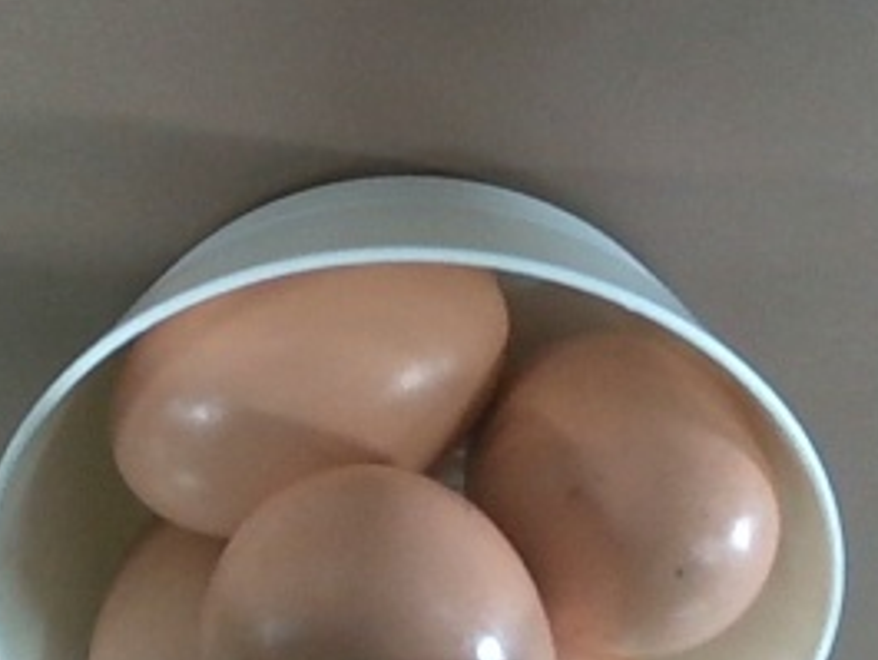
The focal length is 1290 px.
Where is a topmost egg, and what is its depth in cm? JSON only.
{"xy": [276, 383], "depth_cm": 17.0}
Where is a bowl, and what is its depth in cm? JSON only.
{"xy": [64, 519], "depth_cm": 19.3}
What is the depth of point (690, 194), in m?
0.20
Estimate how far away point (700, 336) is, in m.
0.17
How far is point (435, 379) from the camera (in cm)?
17.6
